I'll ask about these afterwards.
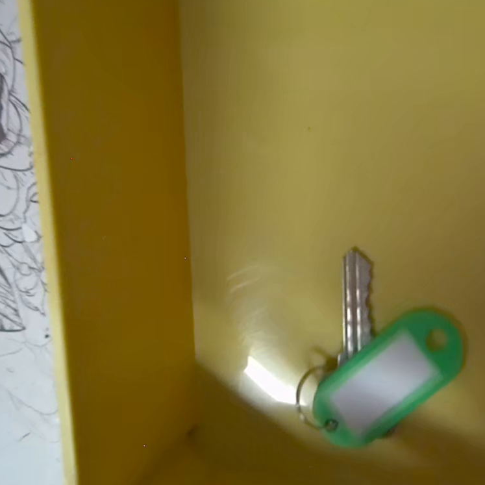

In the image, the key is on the right.
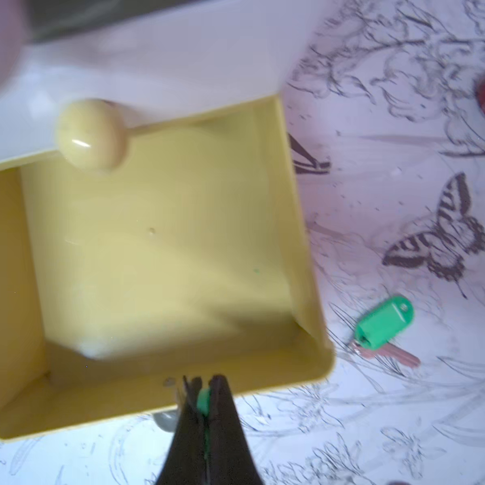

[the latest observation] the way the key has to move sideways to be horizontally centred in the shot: left.
